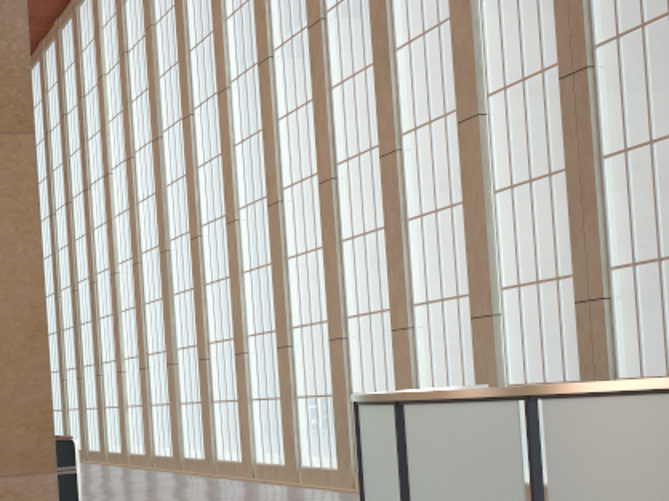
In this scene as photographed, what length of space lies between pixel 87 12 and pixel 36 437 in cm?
4588

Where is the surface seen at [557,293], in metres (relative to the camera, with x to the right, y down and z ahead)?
(3.54, 0.72, 23.39)

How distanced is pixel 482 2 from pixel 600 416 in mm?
15052

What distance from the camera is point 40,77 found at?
60.2m

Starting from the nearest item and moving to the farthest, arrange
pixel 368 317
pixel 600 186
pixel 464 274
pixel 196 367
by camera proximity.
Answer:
pixel 600 186, pixel 464 274, pixel 368 317, pixel 196 367

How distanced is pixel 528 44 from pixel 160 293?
74.8 ft

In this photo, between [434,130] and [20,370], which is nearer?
[20,370]

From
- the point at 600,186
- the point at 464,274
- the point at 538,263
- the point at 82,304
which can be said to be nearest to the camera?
the point at 600,186

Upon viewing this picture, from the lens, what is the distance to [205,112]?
39935 mm

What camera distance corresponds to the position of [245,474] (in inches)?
1467

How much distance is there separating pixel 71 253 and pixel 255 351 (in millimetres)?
21127

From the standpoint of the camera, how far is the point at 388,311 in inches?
1152

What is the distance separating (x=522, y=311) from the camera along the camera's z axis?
24.4 metres

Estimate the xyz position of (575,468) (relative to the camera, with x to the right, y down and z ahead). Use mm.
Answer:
(1946, 1778, 11747)

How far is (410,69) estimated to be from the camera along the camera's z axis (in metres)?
28.2

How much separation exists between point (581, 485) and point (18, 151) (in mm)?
5629

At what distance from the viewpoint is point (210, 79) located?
3948 centimetres

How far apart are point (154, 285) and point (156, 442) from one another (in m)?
5.19

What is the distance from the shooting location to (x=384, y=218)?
2901 centimetres

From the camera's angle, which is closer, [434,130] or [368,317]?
[434,130]

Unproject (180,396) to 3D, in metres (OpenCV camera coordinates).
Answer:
(-4.70, 4.45, 43.05)

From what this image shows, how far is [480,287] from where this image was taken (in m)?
25.4

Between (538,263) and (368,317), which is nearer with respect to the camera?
(538,263)
